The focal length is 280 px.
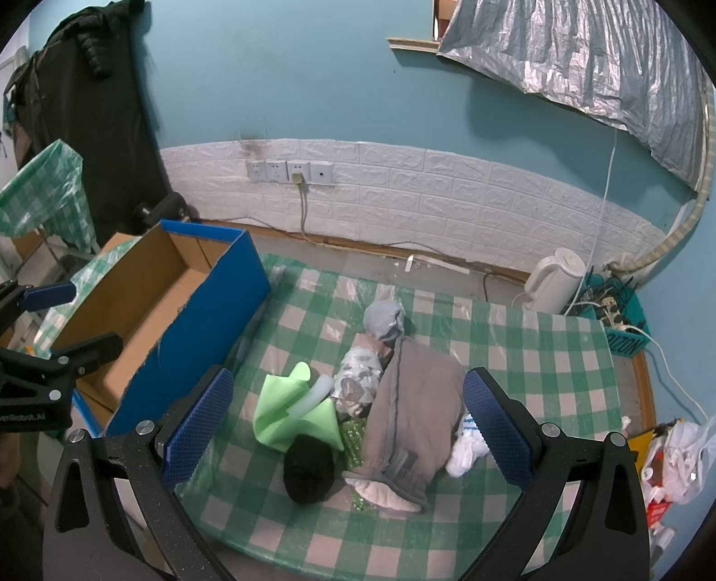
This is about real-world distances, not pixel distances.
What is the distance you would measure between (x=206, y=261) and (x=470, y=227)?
784mm

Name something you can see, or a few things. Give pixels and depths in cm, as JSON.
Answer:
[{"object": "table", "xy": [519, 342], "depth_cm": 36.8}, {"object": "small grey ball", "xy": [382, 319], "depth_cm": 33.5}, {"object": "light green cloth", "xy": [287, 415], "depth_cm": 29.6}, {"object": "patterned roll", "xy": [360, 383], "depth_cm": 29.4}, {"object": "long grey-brown garment", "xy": [405, 419], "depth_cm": 26.7}]

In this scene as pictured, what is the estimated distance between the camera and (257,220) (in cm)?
109.0

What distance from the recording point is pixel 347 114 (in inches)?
27.38

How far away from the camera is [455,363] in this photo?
341 mm

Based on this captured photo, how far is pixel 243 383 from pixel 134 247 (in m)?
0.300

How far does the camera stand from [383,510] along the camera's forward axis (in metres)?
0.230

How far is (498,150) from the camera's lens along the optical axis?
2.130 feet

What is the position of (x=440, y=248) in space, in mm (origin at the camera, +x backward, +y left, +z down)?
(-964, -292, -147)

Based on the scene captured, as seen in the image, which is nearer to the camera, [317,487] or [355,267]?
[317,487]

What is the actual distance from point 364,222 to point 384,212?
8.3 cm

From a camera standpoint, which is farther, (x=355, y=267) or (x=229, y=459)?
(x=355, y=267)

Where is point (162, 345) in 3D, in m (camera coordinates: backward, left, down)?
(-0.226, 0.194, 0.055)

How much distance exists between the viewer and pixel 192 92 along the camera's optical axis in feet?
2.267

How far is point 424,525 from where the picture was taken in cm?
21.4

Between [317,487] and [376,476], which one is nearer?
[376,476]

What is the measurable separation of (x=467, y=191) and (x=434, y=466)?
0.769m

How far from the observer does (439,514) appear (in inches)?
8.81
